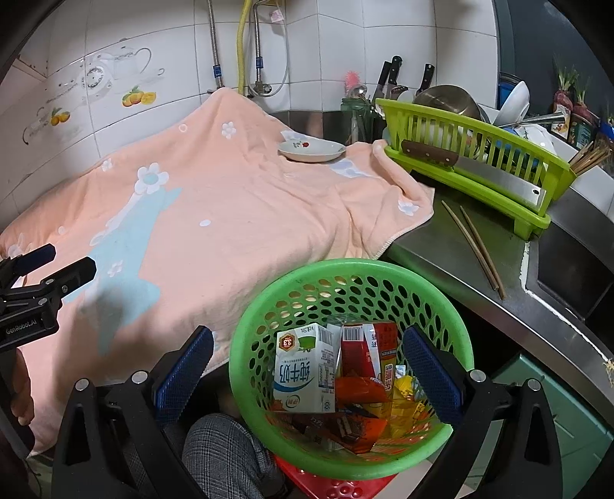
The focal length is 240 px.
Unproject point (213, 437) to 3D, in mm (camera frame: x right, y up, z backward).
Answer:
(-118, -225, -224)

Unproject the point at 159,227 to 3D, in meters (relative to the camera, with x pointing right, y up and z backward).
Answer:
(-0.259, 0.060, -0.355)

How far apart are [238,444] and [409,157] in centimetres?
57.0

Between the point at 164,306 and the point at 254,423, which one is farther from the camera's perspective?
the point at 164,306

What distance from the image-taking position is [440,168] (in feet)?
1.222

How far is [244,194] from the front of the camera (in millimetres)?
415

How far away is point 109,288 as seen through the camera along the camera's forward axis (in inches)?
9.68

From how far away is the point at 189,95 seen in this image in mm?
484

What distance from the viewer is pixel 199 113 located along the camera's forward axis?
19.86 inches

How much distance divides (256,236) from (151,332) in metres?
0.183

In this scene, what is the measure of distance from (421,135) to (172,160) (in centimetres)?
60.1

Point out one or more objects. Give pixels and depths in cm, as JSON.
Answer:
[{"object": "counter", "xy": [453, 265], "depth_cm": 26.5}, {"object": "green dish rack", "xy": [480, 180], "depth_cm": 32.0}, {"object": "peach towel", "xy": [238, 215], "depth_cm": 35.8}]

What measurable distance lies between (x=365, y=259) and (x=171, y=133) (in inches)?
23.47

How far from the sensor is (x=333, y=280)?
32.9 centimetres

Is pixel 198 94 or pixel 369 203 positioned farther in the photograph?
pixel 198 94

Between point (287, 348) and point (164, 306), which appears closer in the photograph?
point (164, 306)

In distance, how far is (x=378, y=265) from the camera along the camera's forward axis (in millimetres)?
314

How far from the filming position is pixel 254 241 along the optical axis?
0.304 meters
